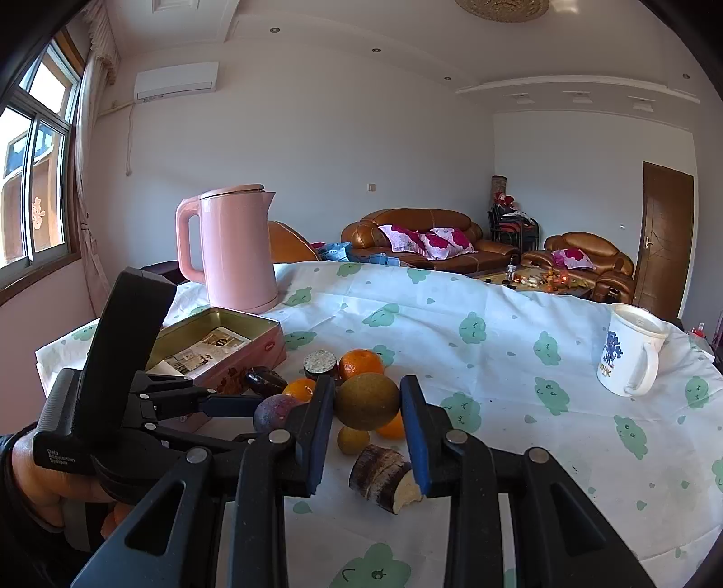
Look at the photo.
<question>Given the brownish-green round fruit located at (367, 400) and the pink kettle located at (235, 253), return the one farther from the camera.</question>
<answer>My answer is the pink kettle.</answer>
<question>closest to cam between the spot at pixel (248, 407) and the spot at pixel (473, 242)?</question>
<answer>That would be the spot at pixel (248, 407).</answer>
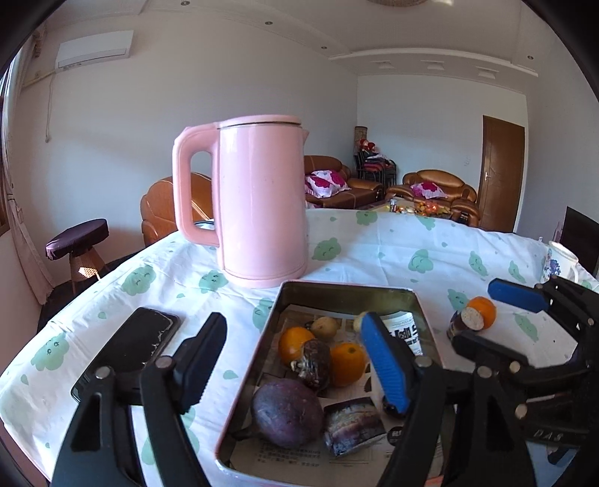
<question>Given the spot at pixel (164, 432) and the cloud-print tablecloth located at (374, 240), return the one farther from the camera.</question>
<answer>My answer is the cloud-print tablecloth located at (374, 240).</answer>
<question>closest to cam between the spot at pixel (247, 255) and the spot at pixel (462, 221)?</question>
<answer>That would be the spot at pixel (247, 255).</answer>
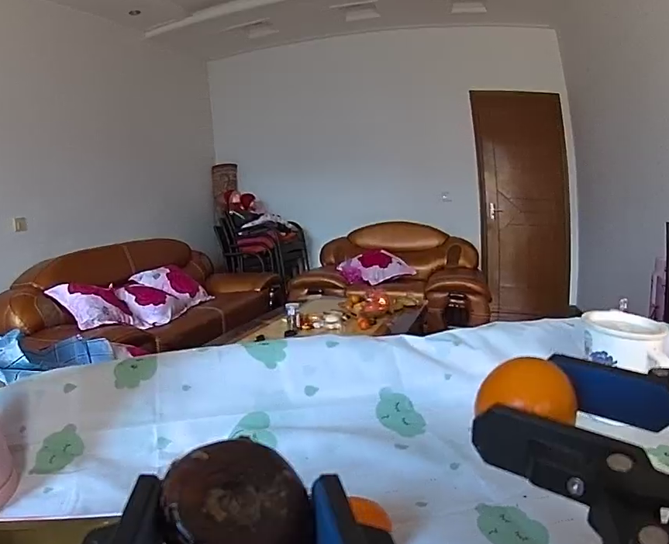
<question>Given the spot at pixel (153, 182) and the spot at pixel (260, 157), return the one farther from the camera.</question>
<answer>My answer is the spot at pixel (260, 157).</answer>
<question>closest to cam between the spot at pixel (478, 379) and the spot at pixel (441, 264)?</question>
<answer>That would be the spot at pixel (478, 379).</answer>
